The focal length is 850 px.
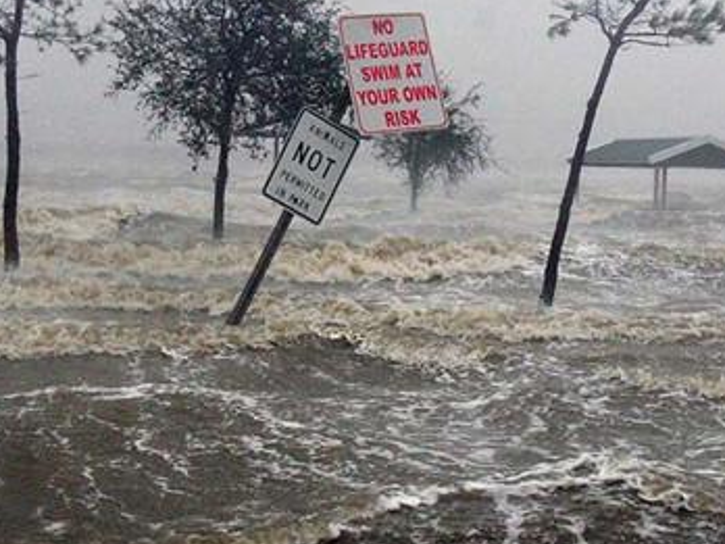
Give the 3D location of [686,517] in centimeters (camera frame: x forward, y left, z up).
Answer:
(641, -230, -174)

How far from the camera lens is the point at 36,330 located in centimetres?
1181

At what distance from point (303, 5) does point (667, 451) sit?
19.1m

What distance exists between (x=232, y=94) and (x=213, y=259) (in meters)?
5.65

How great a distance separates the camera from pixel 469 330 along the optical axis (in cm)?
1383

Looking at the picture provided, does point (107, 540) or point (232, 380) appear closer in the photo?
point (107, 540)

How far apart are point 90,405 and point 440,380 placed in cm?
435

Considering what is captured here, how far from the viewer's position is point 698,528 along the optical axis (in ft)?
20.4

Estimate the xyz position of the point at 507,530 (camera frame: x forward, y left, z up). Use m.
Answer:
(5.95, -0.96, -1.73)

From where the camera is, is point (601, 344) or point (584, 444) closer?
point (584, 444)

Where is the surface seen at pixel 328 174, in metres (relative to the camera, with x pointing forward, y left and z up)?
(10.12, 0.42, 1.18)

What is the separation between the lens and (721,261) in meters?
24.7

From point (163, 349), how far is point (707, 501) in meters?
6.88

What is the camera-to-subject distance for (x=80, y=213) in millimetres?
31531

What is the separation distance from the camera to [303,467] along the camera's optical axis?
7041mm

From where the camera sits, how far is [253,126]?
25368 mm

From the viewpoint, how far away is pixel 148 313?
14185mm

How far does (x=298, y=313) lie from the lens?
46.3 ft

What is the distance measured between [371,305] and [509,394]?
19.9 feet

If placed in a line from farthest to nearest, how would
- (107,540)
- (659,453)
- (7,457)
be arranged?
(659,453), (7,457), (107,540)

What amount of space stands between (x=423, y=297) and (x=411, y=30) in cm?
900

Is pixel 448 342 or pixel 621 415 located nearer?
pixel 621 415

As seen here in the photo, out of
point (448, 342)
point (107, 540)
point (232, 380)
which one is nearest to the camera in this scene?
point (107, 540)
